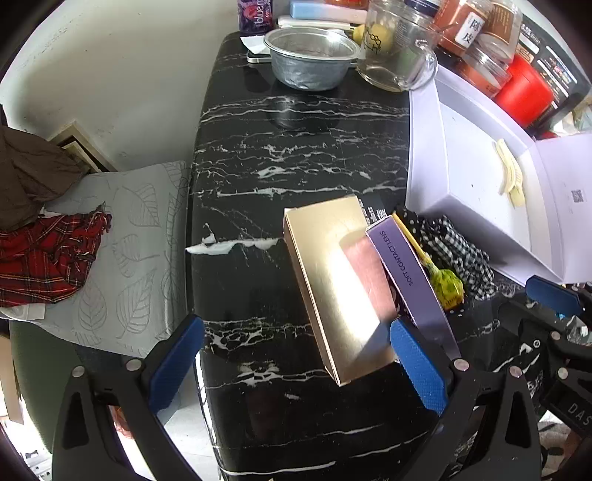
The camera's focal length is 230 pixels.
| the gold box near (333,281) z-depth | 4.4 inches |
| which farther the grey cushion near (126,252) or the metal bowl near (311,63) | the grey cushion |
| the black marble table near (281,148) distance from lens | 7.0 inches |
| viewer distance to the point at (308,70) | 6.3 inches |
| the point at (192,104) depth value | 16.0 inches |
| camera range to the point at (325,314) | 4.3 inches |
